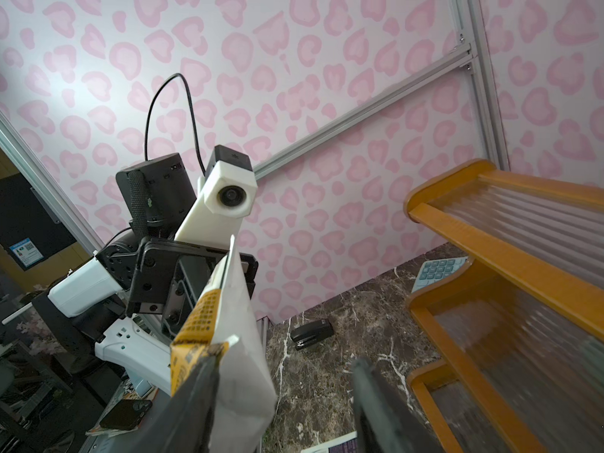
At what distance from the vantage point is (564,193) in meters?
0.23

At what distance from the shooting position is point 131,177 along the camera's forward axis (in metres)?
0.22

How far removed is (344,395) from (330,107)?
581 mm

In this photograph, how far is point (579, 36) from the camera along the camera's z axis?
0.43 metres

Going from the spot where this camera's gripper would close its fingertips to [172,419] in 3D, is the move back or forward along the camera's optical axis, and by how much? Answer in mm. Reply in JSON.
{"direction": "back", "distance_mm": 33}

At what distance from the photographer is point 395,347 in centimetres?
52.2

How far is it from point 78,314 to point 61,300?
36 mm

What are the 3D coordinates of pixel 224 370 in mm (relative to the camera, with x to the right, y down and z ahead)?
(-26, 44, 81)

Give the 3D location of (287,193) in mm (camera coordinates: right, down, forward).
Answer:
(-41, -83, 679)

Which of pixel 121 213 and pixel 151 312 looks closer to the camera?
pixel 151 312

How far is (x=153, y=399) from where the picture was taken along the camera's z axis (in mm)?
690

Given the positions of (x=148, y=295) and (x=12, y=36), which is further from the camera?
(x=12, y=36)

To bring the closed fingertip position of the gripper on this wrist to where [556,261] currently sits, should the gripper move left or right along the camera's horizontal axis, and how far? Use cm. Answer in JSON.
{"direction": "right", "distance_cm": 17.8}

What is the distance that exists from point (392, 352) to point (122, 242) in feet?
1.64

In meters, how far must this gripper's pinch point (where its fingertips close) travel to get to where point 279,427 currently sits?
0.50

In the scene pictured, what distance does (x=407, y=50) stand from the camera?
0.59 m

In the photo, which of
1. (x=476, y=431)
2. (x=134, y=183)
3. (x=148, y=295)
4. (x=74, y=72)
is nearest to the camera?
(x=148, y=295)

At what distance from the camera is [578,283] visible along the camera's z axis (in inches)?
6.34

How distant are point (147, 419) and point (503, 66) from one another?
114.3 cm

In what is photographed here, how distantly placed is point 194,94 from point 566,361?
0.73 m

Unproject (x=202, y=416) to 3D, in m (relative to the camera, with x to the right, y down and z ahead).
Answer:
(-0.030, 0.053, 0.073)

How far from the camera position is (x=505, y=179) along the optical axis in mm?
284

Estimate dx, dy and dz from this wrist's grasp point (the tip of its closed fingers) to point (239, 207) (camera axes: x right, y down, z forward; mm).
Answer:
(-40, -64, 91)

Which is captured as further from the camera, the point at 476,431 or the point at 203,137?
the point at 203,137

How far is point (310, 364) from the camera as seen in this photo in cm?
57.4

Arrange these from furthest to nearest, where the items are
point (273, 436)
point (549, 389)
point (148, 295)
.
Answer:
point (273, 436)
point (549, 389)
point (148, 295)

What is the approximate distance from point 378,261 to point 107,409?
92.0cm
